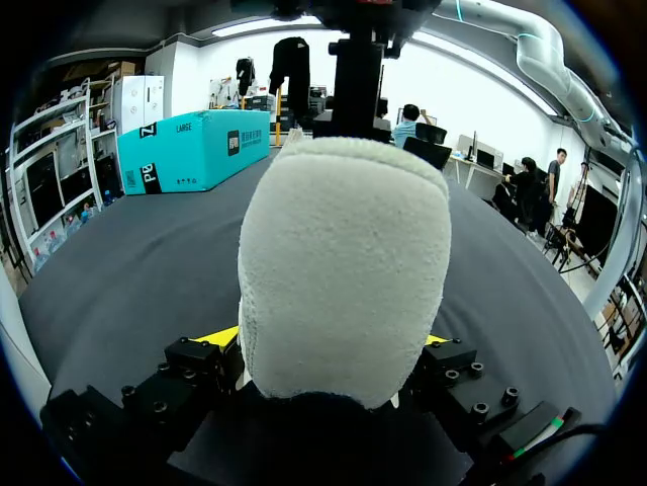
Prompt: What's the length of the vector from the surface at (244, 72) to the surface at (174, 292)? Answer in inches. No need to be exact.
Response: about 107 inches

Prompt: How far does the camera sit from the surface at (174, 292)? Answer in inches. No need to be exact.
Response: about 6 inches

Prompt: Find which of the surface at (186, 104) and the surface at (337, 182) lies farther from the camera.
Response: the surface at (186, 104)

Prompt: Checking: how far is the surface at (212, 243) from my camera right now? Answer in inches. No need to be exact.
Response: about 8 inches

